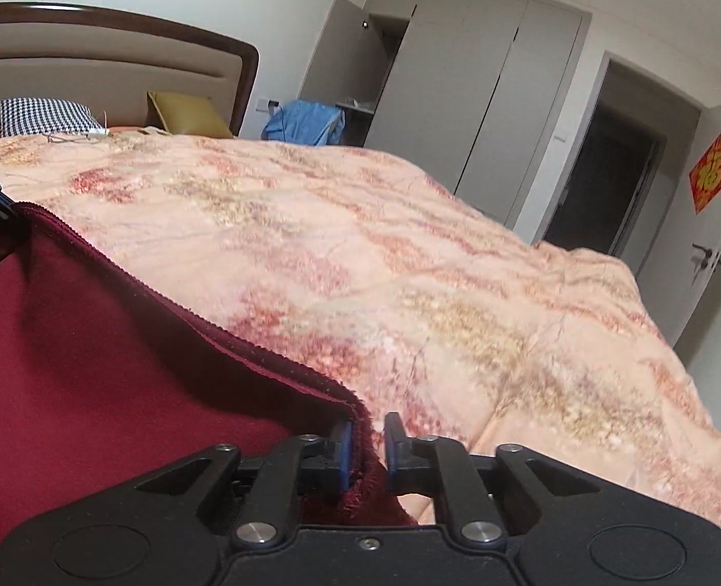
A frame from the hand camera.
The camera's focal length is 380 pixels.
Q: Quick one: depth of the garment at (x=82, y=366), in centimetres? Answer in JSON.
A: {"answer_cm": 14.3}
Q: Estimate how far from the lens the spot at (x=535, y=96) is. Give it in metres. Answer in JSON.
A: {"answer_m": 2.259}
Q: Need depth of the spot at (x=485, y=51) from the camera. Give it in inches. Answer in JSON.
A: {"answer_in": 91.5}
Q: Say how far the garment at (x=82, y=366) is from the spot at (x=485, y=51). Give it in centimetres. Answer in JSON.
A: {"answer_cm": 302.9}
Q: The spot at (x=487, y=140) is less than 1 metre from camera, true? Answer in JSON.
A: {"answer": false}
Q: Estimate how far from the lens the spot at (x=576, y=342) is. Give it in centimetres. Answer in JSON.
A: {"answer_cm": 47.6}
